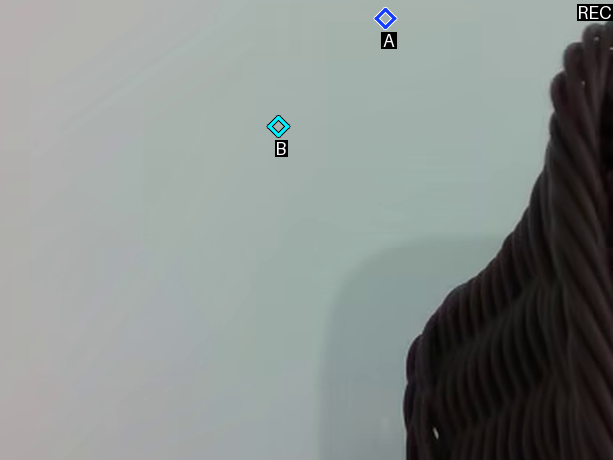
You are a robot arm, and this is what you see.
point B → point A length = 2.7 in
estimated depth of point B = 15.9 in
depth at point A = 16.9 in
